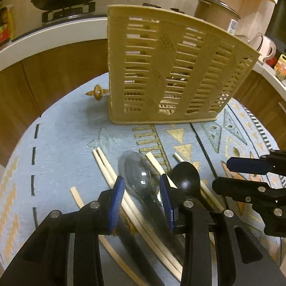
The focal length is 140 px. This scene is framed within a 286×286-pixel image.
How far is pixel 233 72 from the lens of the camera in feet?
0.39

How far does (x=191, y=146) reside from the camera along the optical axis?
0.18 meters

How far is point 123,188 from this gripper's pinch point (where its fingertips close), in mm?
21

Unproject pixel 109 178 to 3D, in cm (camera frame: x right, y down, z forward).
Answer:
(-3.6, 3.8, 13.8)

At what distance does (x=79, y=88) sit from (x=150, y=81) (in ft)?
0.50

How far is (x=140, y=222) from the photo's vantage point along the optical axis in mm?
120

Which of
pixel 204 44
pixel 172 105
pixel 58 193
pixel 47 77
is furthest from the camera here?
pixel 47 77

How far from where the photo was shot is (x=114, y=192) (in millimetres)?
94

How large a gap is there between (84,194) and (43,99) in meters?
0.33

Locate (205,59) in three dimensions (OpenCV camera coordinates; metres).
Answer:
(0.061, -0.083, 0.105)

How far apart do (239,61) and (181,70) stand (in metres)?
0.08

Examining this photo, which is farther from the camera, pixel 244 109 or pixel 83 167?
pixel 244 109

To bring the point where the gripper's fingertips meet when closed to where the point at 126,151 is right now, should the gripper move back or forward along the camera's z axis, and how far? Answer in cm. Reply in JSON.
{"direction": "forward", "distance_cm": 3.0}

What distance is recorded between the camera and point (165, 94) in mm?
145

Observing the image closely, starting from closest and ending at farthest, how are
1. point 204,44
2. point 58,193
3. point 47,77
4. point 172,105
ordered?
point 204,44 → point 58,193 → point 172,105 → point 47,77

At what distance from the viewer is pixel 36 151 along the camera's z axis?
140mm

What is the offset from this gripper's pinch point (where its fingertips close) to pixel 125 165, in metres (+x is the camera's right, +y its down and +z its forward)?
(-0.020, -0.013, 0.018)

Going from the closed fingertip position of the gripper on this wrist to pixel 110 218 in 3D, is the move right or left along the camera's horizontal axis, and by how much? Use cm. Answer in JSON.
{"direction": "left", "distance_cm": 1.9}

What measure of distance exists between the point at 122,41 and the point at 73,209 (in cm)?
16.4

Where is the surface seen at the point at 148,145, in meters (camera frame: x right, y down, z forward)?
(0.007, 0.003, 0.169)

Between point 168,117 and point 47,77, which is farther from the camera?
point 47,77

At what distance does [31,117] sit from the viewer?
12.41 inches

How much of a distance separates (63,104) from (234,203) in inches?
11.72

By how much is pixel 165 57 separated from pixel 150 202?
14.2 centimetres

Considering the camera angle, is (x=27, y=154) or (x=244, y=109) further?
(x=244, y=109)

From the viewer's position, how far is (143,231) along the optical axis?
0.375 ft

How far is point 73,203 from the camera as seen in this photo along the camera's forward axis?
12.0cm
